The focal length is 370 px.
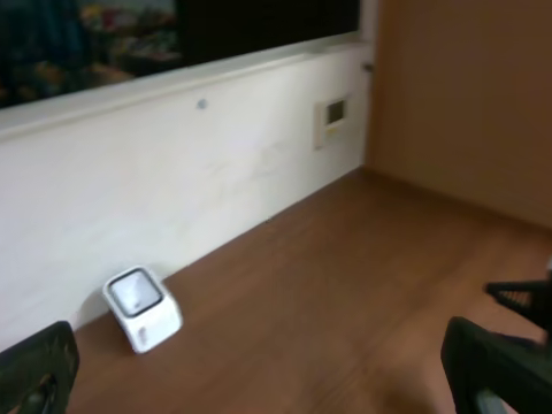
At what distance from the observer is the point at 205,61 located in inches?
27.39

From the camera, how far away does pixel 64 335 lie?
0.285 feet

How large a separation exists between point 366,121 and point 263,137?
1.413ft

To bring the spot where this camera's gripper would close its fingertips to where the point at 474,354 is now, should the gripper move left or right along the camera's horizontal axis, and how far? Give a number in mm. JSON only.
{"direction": "right", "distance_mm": 48}

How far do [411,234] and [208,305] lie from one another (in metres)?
0.499

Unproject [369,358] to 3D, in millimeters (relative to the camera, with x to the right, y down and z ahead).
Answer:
(150, 244, 605)

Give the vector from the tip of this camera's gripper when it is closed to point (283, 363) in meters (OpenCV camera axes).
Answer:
(0.016, 0.217, 0.502)

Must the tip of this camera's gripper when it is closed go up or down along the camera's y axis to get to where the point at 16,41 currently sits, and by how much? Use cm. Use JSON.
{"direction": "up", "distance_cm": 25.3}

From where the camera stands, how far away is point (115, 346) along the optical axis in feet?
2.054

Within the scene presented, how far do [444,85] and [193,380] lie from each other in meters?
0.885

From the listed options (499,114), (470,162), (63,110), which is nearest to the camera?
(63,110)

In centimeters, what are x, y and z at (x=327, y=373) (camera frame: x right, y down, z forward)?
(7.9, 25.9, 58.3)

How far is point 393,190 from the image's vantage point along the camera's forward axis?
107.3 centimetres

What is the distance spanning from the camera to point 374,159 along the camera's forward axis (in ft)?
3.869

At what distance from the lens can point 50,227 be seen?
567 mm

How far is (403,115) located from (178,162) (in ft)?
2.203

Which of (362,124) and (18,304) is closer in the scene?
(18,304)

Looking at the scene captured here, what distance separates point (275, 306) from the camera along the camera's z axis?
2.306 ft

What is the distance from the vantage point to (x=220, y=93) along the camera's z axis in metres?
0.711

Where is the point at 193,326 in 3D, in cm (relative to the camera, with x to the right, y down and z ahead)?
(-14.8, 21.3, 66.4)

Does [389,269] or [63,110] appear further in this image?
[389,269]

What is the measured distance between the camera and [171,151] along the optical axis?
67.9 cm

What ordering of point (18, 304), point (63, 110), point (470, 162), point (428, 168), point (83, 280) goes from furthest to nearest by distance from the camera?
point (428, 168) → point (470, 162) → point (83, 280) → point (18, 304) → point (63, 110)

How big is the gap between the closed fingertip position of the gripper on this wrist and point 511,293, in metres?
0.502

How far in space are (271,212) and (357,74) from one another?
17.29 inches

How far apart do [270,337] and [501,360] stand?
60.0 cm

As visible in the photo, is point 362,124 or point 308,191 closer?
point 308,191
